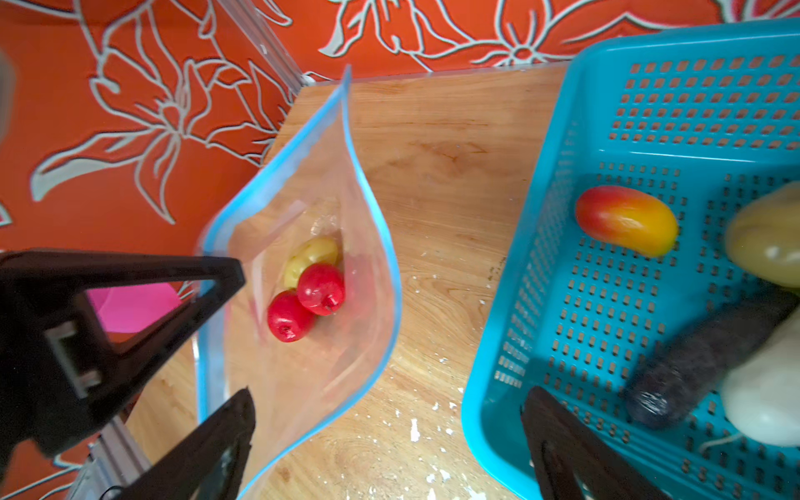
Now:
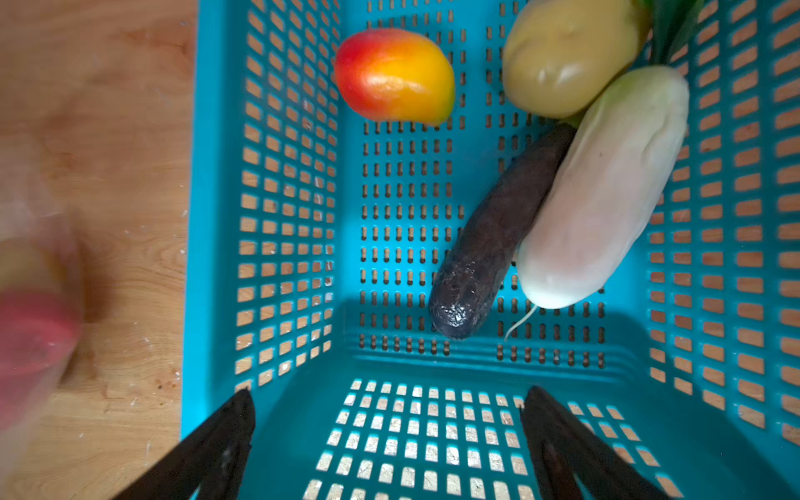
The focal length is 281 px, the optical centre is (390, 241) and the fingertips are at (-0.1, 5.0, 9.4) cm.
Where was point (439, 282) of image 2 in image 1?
[641, 373]
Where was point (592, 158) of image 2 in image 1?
out of view
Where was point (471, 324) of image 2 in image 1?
[671, 418]
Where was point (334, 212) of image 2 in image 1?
[545, 292]
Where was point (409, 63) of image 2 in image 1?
[646, 213]
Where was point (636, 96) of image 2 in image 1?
out of view
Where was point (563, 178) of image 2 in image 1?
[786, 333]
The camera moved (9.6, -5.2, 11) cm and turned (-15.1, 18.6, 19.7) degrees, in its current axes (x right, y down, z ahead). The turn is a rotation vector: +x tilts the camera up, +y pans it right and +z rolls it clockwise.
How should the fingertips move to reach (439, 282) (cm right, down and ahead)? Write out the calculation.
Match in image 1: (641, 373)
Lens distortion: small
Corrected for the turn = (641, 373) rotated by (15.1, -18.6, -19.7) degrees = (515, 219)
Shift in x = 515 - 439 = 76 px
Pixels from centre = 515 - 390 = 125 px
Depth = (focal length * move right - pixels from centre * move ahead) / shift = (281 * 9.6 - 125 * 11) / 76 = (2697.6 - 1375) / 76 = 1322.6 / 76 = 17.4 cm
Right of the camera = (x - centre x) * depth / focal length = (439 - 390) * 17.4 / 281 = 3.0 cm
Down from the camera = (y - centre y) * depth / focal length = (282 - 241) * 17.4 / 281 = 2.5 cm
From the fingertips = (right, down, depth) - fingertips = (3.0, 2.5, 17.4) - (-0.1, 5.0, 9.4) = (3.1, -2.5, 8.0) cm
Is that point where the fingertips would close? no
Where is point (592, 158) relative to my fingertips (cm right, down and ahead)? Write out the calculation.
Match in image 1: out of view, so can't triangulate
Depth by eye ~ 15.0 cm
Right of the camera ~ 10.8 cm
Down from the camera ~ -4.1 cm
From the fingertips = (right, down, depth) - fingertips = (10.8, -4.1, 15.0) - (-0.1, 5.0, 9.4) = (10.9, -9.1, 5.6) cm
Is that point where the fingertips would close? no
